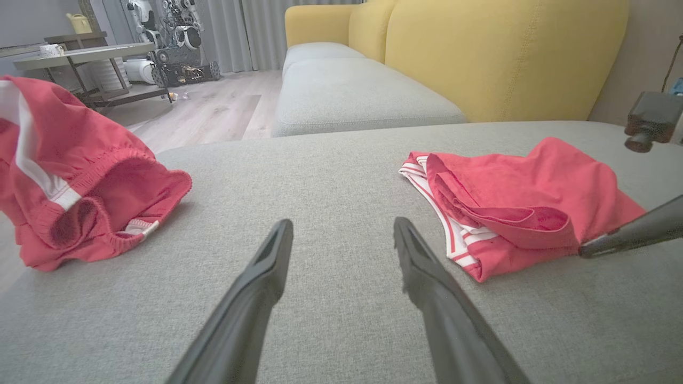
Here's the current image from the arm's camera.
Input: I need to know: is pixel (350, 16) nearer the camera than pixel (402, 50) is? Answer yes or no.
Output: no
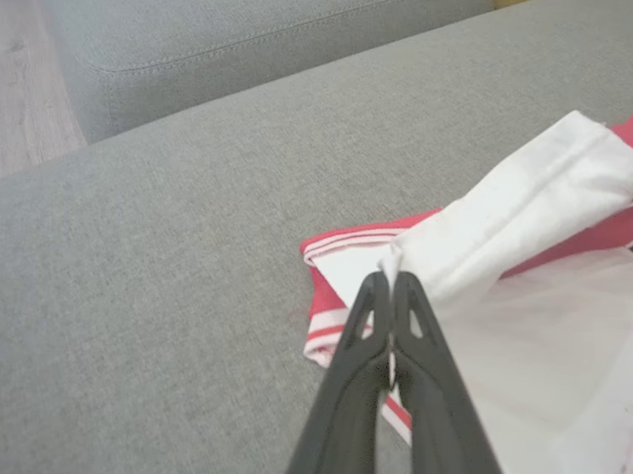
Input: I need to know: is pixel (138, 282) nearer the camera than pixel (259, 20) is? Answer yes or no.
Output: yes
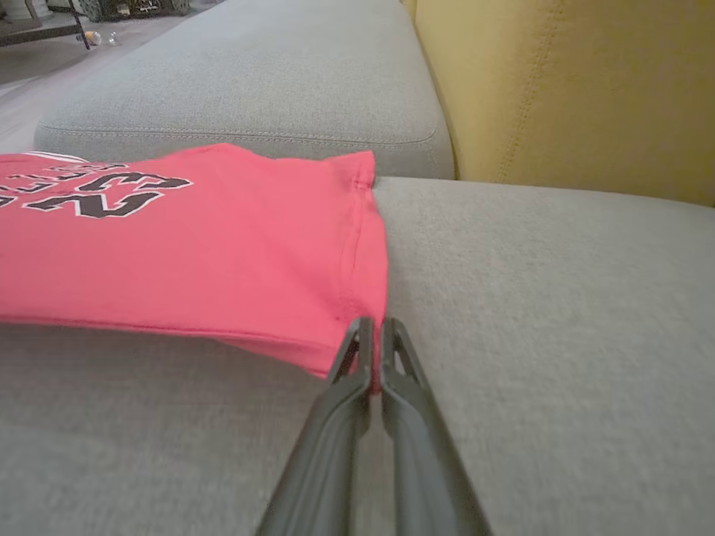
Input: I need to know: is pixel (637, 220) nearer the camera than pixel (157, 219) is? Answer yes or no.
Output: no
